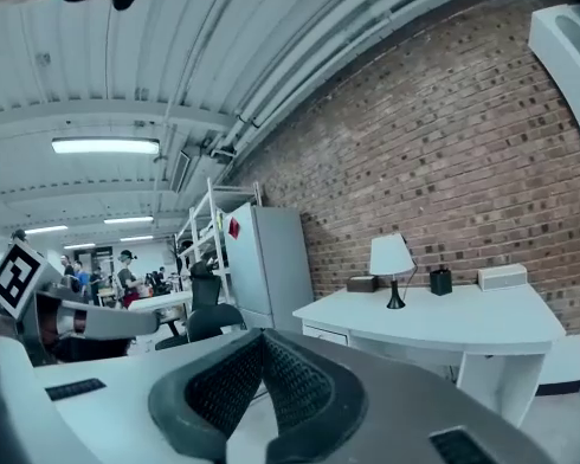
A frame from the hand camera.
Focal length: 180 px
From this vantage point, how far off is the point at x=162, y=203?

About 3.72 metres

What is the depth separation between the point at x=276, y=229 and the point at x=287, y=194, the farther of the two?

About 0.45 metres

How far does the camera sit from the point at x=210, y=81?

About 1.42 metres

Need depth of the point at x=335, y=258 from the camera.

About 1.50 metres

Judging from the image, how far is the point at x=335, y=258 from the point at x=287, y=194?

About 0.83 metres

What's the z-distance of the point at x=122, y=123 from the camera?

About 1.38 metres

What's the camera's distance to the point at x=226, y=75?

About 1.42 metres

